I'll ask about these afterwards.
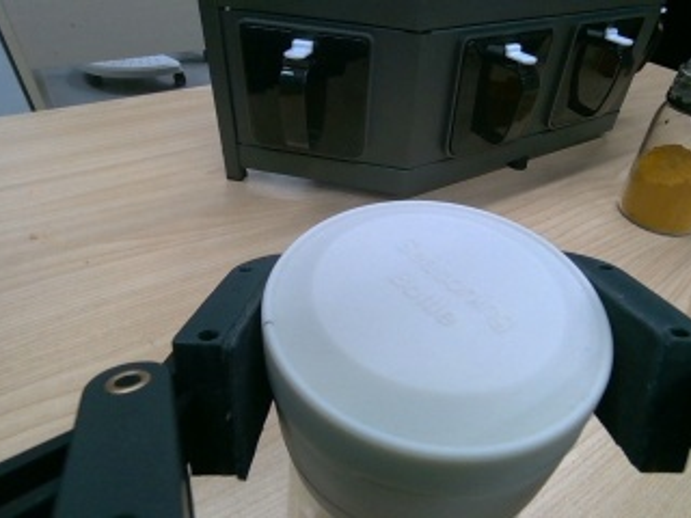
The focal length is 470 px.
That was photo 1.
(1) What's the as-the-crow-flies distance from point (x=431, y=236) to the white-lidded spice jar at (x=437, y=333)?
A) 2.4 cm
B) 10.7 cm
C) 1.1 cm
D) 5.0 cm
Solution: A
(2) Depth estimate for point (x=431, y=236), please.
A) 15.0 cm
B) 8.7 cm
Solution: B
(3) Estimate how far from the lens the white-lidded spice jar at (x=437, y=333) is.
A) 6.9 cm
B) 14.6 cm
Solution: A
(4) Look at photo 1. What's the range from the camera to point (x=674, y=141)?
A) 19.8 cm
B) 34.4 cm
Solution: B
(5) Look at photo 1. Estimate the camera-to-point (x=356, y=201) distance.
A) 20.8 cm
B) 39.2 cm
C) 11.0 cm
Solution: B
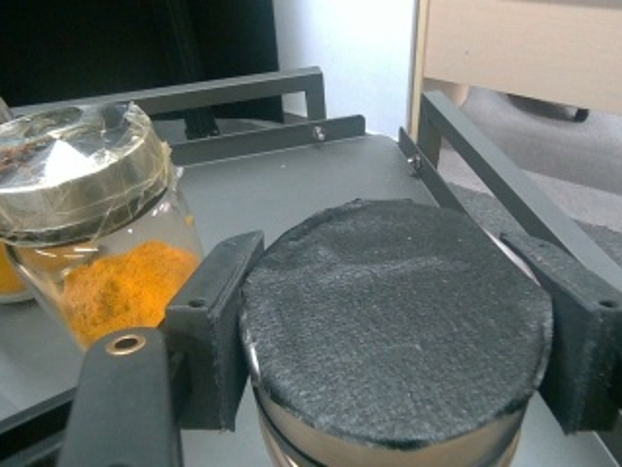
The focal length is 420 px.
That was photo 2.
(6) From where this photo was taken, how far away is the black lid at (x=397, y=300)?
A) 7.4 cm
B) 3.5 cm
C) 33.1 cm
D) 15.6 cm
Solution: A
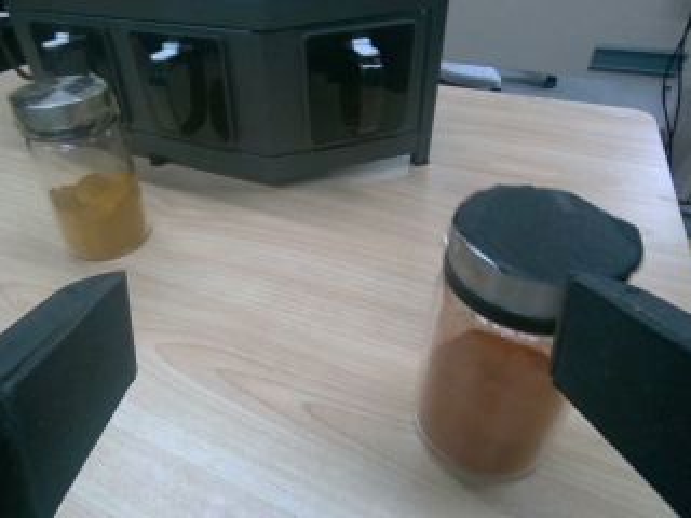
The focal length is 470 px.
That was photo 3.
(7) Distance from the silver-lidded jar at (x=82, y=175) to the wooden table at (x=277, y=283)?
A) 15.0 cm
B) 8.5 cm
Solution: A
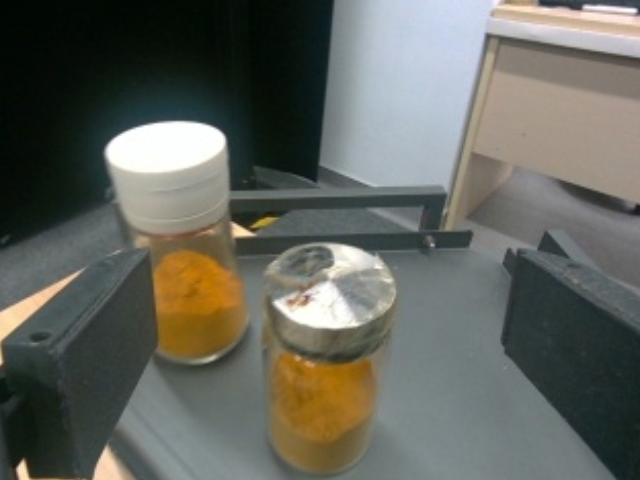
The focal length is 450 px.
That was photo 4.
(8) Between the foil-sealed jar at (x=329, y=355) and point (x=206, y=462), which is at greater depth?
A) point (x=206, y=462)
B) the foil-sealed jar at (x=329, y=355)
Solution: A
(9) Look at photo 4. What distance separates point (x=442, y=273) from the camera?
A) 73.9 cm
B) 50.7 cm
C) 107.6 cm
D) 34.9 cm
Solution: D
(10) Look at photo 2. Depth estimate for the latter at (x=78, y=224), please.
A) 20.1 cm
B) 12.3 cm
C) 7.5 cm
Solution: B
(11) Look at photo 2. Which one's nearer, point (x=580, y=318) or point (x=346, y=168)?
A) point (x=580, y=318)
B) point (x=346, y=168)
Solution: A
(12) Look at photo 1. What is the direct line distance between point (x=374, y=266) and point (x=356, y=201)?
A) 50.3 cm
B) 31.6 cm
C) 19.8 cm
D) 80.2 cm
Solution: B
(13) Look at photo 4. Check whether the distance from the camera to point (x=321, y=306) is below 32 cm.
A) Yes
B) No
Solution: A
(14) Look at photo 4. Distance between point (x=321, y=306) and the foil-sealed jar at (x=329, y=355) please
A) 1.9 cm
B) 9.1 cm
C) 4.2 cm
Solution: A
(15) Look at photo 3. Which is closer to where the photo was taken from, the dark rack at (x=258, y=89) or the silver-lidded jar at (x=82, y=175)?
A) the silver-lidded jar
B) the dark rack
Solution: A
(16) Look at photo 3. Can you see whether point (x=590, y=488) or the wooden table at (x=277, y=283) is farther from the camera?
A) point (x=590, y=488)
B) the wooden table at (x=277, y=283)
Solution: B
